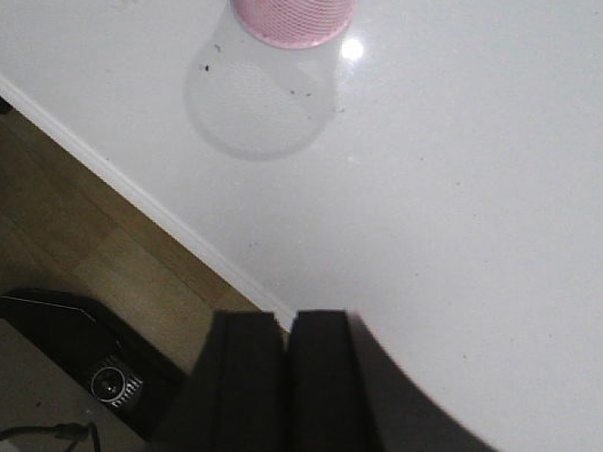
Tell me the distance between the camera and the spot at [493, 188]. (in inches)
13.3
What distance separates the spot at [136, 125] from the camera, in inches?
13.1
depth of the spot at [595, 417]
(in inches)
12.2
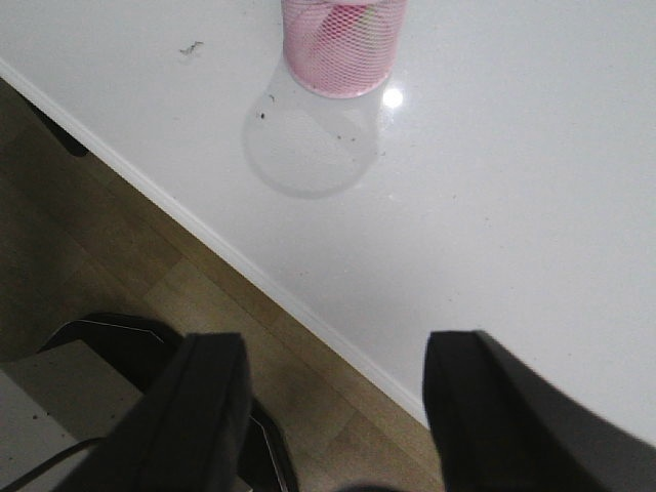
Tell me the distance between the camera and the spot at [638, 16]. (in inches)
15.2
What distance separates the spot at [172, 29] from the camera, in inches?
14.6
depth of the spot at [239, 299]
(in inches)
43.1
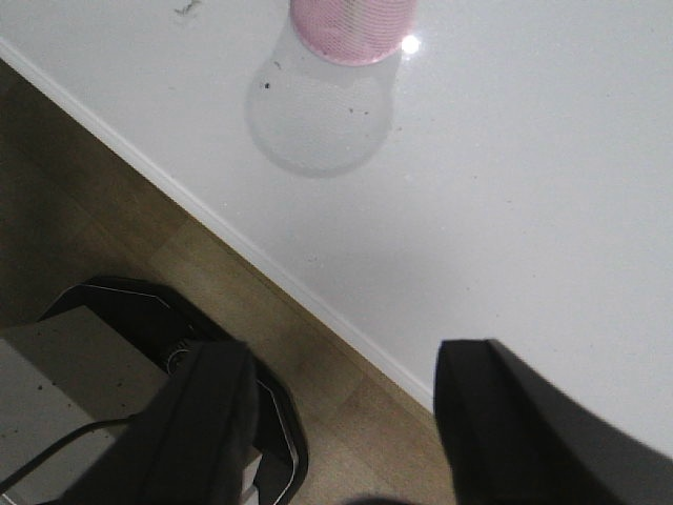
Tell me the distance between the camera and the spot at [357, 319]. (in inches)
12.0
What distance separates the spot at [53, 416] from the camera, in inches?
23.8
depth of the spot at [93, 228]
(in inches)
43.6
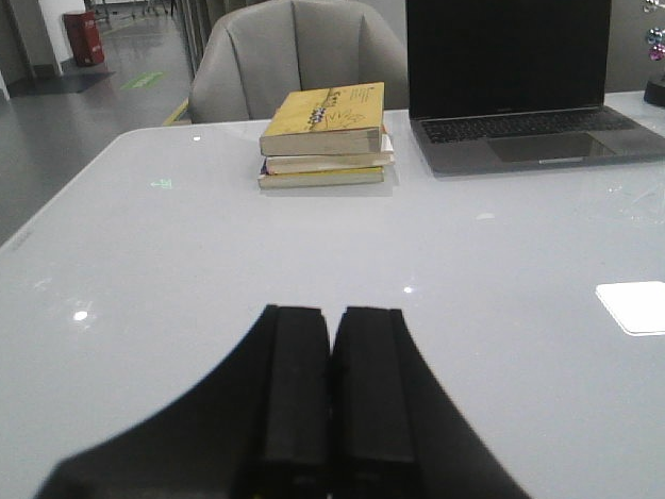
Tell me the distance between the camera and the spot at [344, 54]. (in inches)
43.1
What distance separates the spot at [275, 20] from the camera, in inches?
42.8
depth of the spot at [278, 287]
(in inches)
17.7
